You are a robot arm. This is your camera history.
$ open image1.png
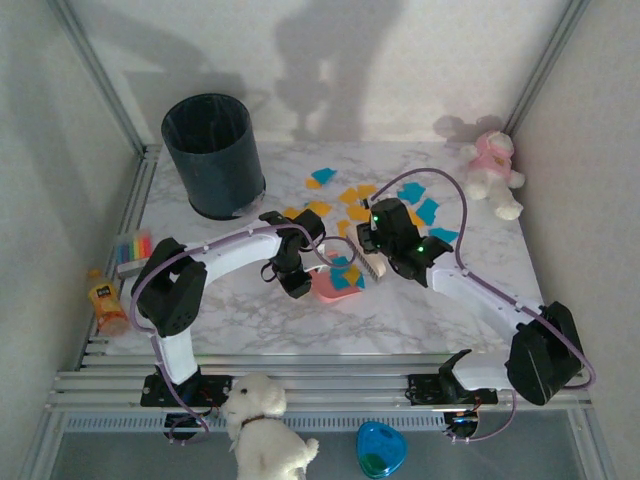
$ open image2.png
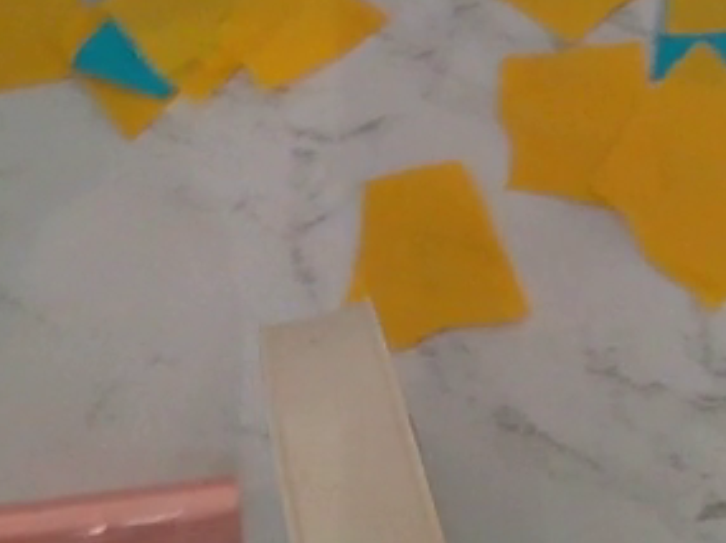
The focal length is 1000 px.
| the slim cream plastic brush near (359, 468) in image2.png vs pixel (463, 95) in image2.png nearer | the slim cream plastic brush near (359, 468) in image2.png |
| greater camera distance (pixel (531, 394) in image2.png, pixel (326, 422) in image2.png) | pixel (531, 394) in image2.png |
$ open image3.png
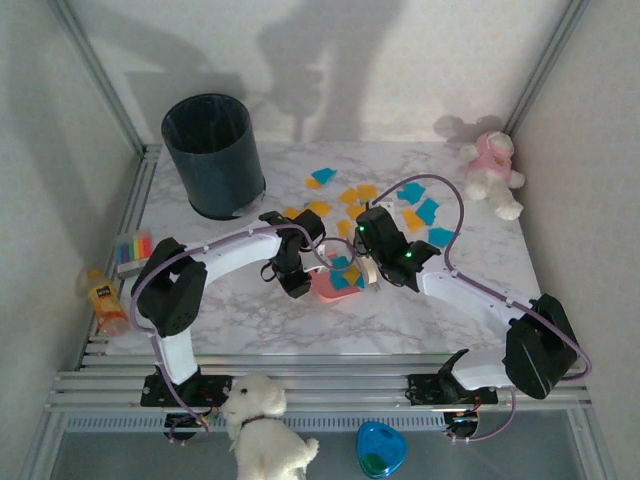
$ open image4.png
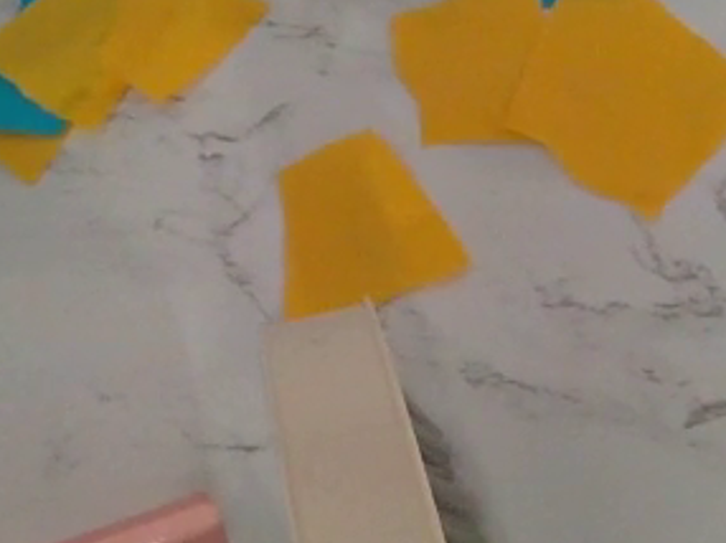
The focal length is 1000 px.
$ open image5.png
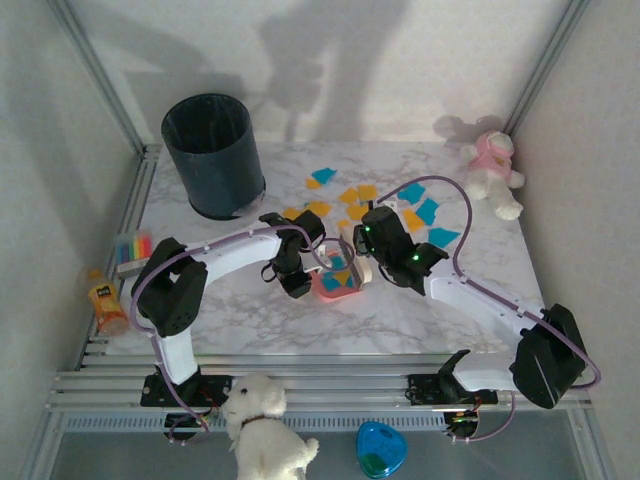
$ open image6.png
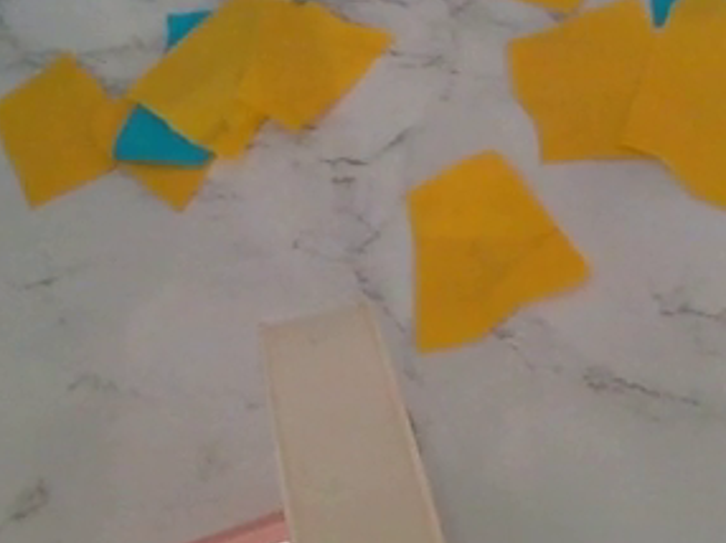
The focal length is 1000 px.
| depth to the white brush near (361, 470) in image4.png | 152 millimetres |
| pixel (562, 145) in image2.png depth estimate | 294 millimetres |
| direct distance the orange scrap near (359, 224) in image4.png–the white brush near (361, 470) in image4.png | 133 millimetres |
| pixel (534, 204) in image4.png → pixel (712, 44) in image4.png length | 72 millimetres |
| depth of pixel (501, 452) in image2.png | 262 millimetres |
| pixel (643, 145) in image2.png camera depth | 291 millimetres |
